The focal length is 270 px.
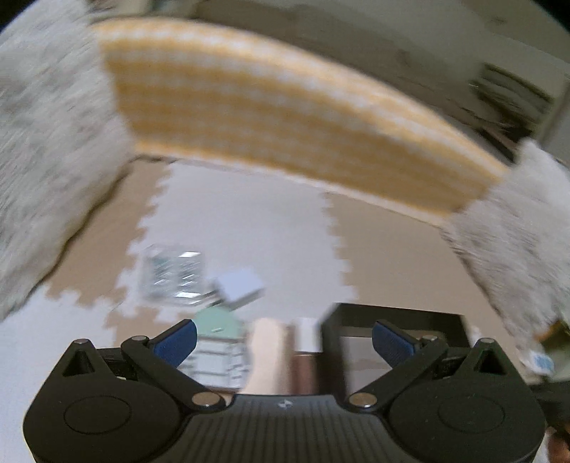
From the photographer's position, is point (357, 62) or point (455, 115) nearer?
point (357, 62)

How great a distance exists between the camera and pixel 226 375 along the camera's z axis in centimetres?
21.1

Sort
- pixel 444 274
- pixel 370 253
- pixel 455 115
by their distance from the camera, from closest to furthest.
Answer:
pixel 370 253 → pixel 444 274 → pixel 455 115

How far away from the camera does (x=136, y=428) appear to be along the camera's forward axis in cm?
4.4

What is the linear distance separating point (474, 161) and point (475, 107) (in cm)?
161.6

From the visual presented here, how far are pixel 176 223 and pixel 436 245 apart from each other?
0.520 m

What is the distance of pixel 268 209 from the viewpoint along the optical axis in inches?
16.34

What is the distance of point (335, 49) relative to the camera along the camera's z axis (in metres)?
1.057

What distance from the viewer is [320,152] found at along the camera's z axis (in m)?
0.431

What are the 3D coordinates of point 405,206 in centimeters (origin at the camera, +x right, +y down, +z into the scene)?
(27.3, -11.9, 54.6)

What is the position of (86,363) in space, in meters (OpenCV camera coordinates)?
(-0.075, 0.039, 0.074)

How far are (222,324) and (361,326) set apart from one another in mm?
154

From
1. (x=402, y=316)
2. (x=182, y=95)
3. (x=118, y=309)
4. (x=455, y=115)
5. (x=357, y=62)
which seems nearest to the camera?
(x=118, y=309)

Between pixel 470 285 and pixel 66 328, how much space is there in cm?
68.8

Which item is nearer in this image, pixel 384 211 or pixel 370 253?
pixel 370 253

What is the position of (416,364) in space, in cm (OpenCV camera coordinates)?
(4.4, 3.5, 7.5)

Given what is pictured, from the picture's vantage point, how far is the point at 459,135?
405 mm

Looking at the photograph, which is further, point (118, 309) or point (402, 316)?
point (402, 316)

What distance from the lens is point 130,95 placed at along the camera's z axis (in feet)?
1.019

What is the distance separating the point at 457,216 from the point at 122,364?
2.220 feet

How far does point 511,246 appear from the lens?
0.405 m

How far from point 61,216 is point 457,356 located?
13.84 inches

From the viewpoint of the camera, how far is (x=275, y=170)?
1.551ft
